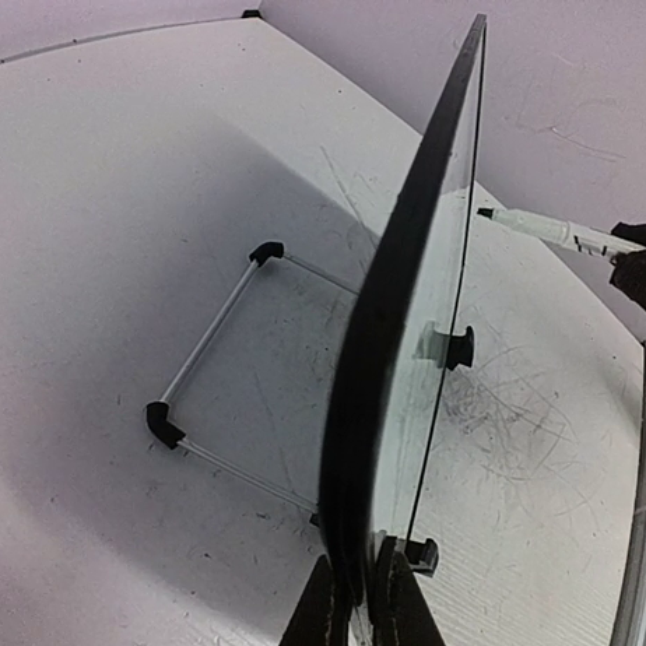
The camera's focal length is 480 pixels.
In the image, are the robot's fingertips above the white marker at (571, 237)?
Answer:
No.
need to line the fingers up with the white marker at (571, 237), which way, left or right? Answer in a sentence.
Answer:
To bring the tool in line with the white marker at (571, 237), nudge it right.
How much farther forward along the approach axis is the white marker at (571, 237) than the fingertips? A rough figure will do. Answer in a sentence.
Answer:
Along where the gripper points, the separation between its tips and the white marker at (571, 237) is 10 cm.
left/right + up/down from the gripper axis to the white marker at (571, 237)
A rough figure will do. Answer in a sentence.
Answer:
Aligning the claw with the white marker at (571, 237) in the end effector's frame takes 8 cm right and 5 cm up.
